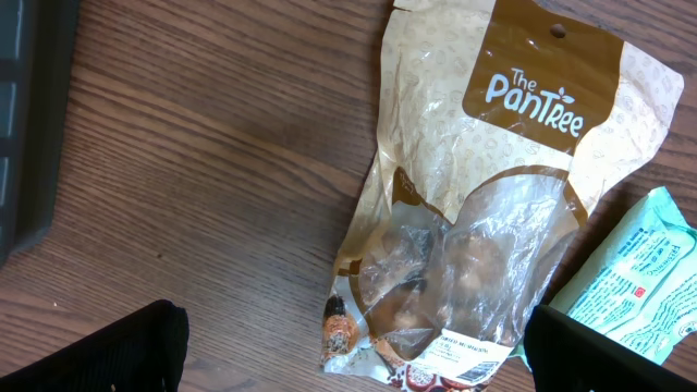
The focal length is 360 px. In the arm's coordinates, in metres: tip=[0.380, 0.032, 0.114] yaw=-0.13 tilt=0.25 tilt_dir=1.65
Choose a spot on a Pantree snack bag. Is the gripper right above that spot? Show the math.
Pantree snack bag: pixel (528, 103)
Where the gripper would land: (358, 212)
Error right in the picture ≈ 0.076 m
Error up in the picture ≈ 0.061 m
Picture right, in the arm's axes = (cos(yaw), sin(yaw)) = (cos(-0.13), sin(-0.13)) = (0.992, -0.130)
Picture up, in the arm's axes = (-sin(yaw), cos(yaw)) = (0.130, 0.992)
Move = error right × picture right + error up × picture up = 0.076 × (0.992, -0.130) + 0.061 × (0.130, 0.992) = (0.083, 0.051) m
Goal = tip + move = (0.380, 0.032) + (0.083, 0.051) = (0.463, 0.083) m
Distance to move = √(0.083² + 0.051²) = 0.097 m
Lined up (within 0.02 m)? 0.097 ≥ 0.02, so no
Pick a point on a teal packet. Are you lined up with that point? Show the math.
Teal packet: pixel (627, 295)
Where the gripper would land: (358, 212)
Error right in the picture ≈ 0.145 m
Error up in the picture ≈ -0.036 m
Picture right, in the arm's axes = (cos(yaw), sin(yaw)) = (cos(-0.13), sin(-0.13)) = (0.992, -0.130)
Picture up, in the arm's axes = (-sin(yaw), cos(yaw)) = (0.130, 0.992)
Move = error right × picture right + error up × picture up = 0.145 × (0.992, -0.130) + (-0.036) × (0.130, 0.992) = (0.139, -0.055) m
Goal = tip + move = (0.380, 0.032) + (0.139, -0.055) = (0.519, -0.023) m
Distance to move = √(0.139² + (-0.055)²) = 0.149 m
Lined up (within 0.02 m)? 0.149 ≥ 0.02, so no
